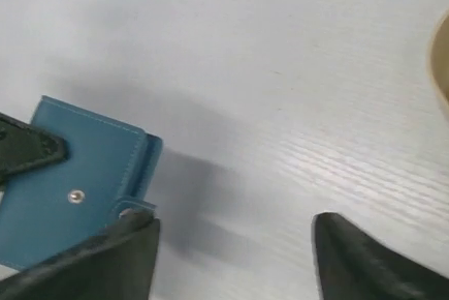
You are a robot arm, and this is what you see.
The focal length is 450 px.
(1) Is the card holder at (67,200) leftwards compared to the claw? Format: JSON
Solution: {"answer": true}
(2) How far ahead of your fingertips is the card holder at (67,200), counting only the way the gripper faces (millimetres)? Format: JSON
Solution: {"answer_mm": 74}
